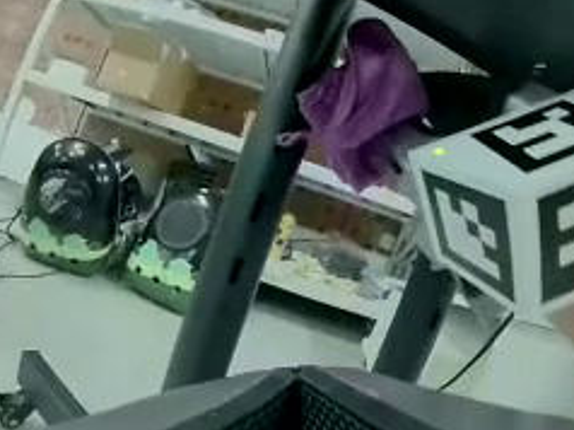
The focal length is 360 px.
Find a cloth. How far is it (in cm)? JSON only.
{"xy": [365, 109], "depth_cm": 21.8}
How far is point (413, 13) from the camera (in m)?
0.283
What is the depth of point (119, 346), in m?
0.762
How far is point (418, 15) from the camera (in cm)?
28.4
